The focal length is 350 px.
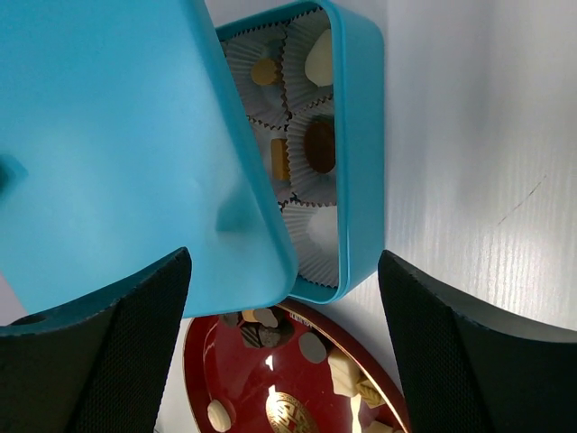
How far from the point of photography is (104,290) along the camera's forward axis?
100 mm

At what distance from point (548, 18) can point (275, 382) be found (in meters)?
0.36

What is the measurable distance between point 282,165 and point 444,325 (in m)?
0.20

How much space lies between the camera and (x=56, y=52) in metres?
0.15

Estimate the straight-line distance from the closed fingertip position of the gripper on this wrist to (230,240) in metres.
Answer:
0.03

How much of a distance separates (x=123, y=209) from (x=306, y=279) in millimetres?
143

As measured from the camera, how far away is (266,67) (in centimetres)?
26.3

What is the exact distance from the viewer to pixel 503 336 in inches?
2.55

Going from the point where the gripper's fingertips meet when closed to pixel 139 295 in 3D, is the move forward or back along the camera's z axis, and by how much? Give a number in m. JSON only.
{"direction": "back", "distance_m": 0.050}

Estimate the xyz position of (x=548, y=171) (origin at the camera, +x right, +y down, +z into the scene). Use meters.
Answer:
(0.139, -0.024, 0.188)

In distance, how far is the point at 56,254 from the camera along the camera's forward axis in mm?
194

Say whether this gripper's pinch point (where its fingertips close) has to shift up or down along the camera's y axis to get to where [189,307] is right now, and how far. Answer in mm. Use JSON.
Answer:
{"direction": "down", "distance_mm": 29}

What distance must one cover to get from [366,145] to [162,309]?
154 millimetres

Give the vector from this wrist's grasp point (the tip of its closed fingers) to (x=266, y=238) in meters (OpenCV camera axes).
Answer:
(-0.007, -0.008, 0.005)

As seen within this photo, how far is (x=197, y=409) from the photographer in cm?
43.9

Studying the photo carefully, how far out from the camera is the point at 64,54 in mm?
147

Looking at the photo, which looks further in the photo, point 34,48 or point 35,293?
point 35,293

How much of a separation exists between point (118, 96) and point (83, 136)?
3.0 centimetres

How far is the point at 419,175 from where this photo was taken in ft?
0.76

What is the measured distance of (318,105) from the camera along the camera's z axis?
233 millimetres

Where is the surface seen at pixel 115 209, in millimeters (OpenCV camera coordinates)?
(-85, -3, 171)

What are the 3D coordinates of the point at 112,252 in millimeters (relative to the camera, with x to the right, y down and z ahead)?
(-92, 19, 182)

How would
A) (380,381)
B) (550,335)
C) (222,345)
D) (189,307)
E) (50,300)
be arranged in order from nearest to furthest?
(550,335)
(189,307)
(50,300)
(380,381)
(222,345)

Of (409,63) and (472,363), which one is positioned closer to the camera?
(472,363)

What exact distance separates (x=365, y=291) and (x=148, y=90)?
20.8 centimetres

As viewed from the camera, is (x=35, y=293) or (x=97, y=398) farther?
(x=35, y=293)

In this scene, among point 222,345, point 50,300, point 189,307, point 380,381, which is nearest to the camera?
point 189,307
